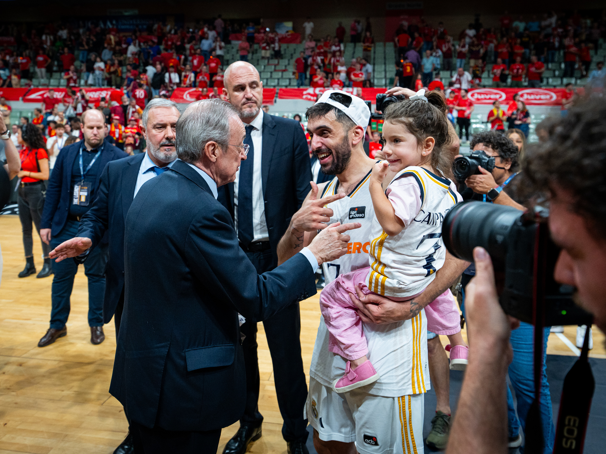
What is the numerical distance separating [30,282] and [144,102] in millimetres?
10435

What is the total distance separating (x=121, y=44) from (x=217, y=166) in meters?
21.0

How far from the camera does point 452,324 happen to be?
2.31m

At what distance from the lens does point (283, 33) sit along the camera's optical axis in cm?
2019

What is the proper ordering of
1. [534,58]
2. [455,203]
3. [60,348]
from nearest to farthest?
[455,203] → [60,348] → [534,58]

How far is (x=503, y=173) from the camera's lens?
114 inches

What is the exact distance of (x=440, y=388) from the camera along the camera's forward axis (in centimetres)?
262

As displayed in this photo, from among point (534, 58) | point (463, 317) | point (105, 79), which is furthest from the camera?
point (105, 79)

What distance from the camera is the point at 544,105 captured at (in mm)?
12685

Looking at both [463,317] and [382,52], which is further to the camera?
[382,52]

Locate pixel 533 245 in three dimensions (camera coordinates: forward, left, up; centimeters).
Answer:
(81, -40, -3)

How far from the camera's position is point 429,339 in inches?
105

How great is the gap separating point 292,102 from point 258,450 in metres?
12.4

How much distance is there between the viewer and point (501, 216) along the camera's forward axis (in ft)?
3.06

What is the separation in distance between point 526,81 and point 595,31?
3513 millimetres

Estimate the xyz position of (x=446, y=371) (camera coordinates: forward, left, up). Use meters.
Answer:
(2.65, -0.81, -0.82)

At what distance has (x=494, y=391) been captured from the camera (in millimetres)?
882

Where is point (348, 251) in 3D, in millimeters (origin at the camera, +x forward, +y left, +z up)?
(1925, -188, -101)

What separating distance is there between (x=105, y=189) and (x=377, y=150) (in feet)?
5.24

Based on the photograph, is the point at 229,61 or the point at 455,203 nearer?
the point at 455,203

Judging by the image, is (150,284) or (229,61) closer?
(150,284)

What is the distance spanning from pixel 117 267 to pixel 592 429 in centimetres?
278

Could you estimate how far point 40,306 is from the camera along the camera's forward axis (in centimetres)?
463
